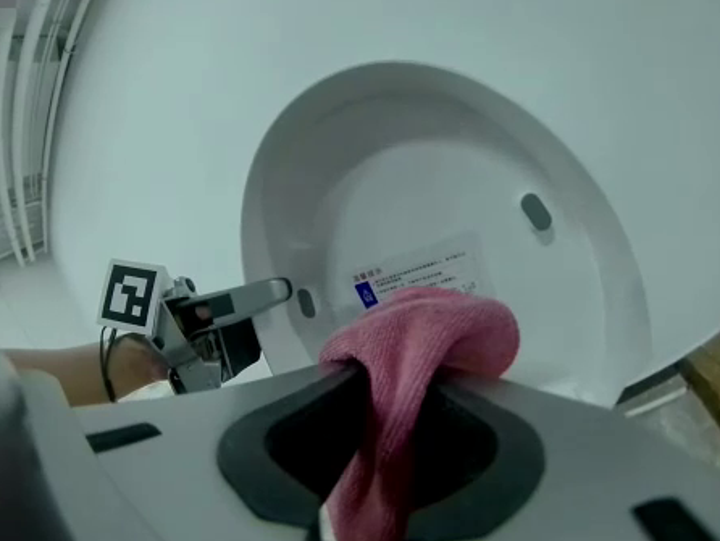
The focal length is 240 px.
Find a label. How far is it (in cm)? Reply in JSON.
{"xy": [452, 264], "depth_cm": 32.3}
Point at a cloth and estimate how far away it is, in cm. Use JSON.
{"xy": [423, 330], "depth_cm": 9.2}
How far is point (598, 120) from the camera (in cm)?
29.6
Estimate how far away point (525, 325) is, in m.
0.30
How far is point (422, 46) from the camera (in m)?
0.34
